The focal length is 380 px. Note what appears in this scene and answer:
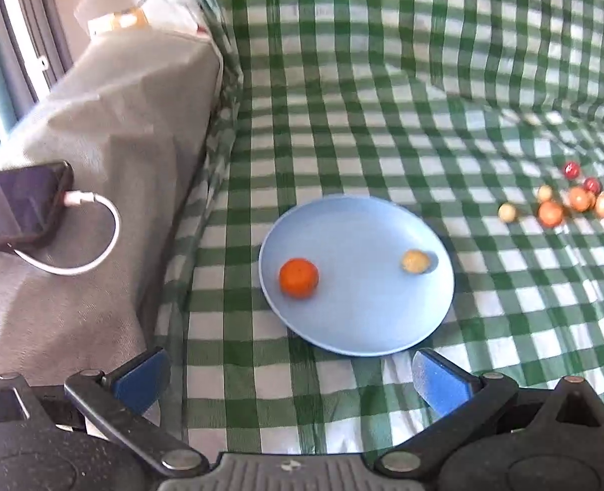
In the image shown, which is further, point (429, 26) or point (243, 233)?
point (429, 26)

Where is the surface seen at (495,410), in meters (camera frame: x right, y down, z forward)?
(0.046, 0.038, 0.073)

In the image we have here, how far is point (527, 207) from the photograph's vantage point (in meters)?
0.471

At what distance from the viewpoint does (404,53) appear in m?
0.599

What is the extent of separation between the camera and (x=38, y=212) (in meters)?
0.209

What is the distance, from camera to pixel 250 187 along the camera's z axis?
0.473 m

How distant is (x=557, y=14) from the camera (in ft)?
1.692

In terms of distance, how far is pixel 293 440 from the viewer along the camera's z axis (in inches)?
11.02

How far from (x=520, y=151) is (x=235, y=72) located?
0.504m

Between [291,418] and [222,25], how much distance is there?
0.573m

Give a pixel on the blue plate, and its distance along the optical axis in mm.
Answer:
(357,327), 345 mm

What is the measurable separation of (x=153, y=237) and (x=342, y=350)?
19.3 centimetres

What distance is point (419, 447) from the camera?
0.205 ft

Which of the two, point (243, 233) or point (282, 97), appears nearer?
point (243, 233)

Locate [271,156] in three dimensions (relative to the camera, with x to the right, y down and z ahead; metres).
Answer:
(-0.043, -0.125, 0.511)

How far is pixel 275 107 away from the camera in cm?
59.4

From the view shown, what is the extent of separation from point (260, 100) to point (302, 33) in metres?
0.146
